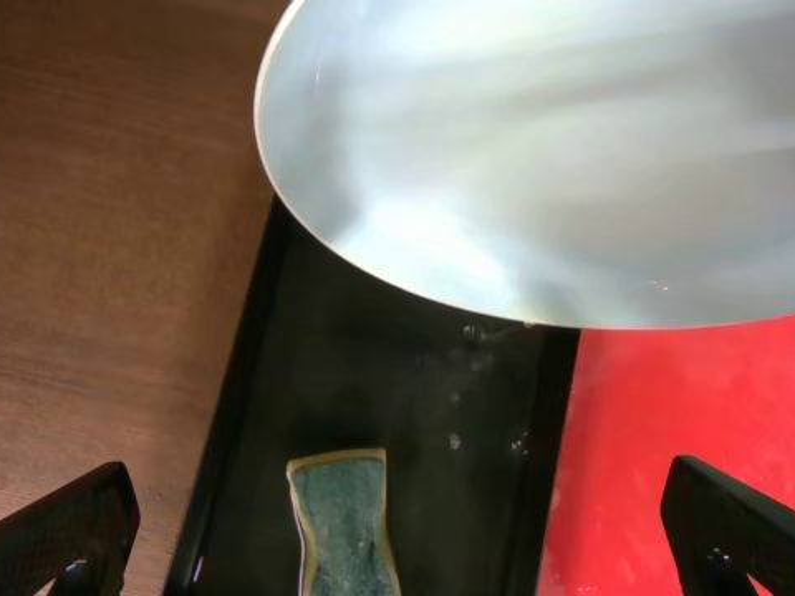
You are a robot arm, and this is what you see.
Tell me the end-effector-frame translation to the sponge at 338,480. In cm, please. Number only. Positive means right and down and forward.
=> -3.6, 14.5, 14.8
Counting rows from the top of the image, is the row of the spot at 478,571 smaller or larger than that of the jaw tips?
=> Larger.
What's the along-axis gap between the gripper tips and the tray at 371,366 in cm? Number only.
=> 20.8
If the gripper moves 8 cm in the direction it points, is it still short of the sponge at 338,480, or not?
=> Yes.
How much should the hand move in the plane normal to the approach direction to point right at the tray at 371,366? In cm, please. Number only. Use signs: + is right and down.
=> -2.0, 11.1
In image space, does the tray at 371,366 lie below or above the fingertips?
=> Above.
